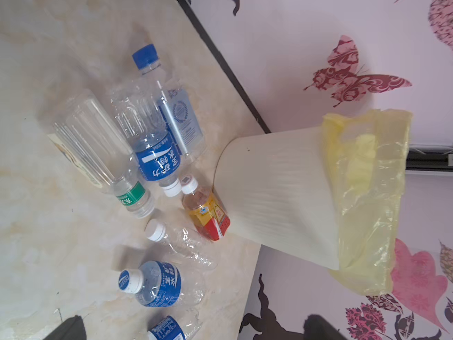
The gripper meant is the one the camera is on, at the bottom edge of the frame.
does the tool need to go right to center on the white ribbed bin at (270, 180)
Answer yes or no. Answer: Yes.
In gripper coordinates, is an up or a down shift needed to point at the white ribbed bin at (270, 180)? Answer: Down.
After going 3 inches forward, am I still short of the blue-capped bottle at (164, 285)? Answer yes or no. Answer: Yes.
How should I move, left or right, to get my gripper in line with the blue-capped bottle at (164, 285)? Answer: Left.
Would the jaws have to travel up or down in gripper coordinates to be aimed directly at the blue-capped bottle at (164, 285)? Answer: Down.
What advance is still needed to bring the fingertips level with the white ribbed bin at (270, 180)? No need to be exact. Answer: About 12 inches.
